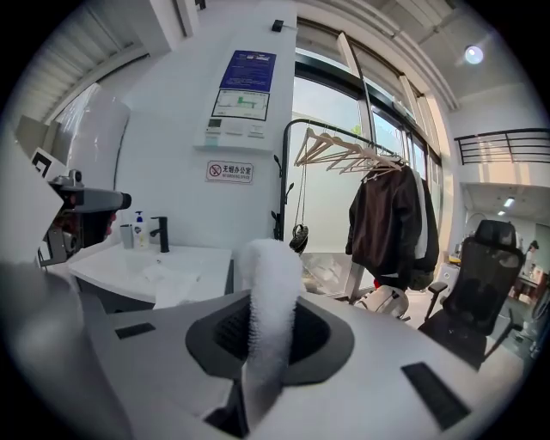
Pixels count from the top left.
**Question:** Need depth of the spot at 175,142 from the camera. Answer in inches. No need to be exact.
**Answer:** 22

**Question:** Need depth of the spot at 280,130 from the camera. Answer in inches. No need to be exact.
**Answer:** 24

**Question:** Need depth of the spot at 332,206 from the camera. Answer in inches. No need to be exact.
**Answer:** 40

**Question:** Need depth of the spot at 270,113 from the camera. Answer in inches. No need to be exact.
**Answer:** 23

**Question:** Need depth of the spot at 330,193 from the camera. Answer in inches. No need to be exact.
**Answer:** 38

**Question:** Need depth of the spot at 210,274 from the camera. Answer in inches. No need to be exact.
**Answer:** 17

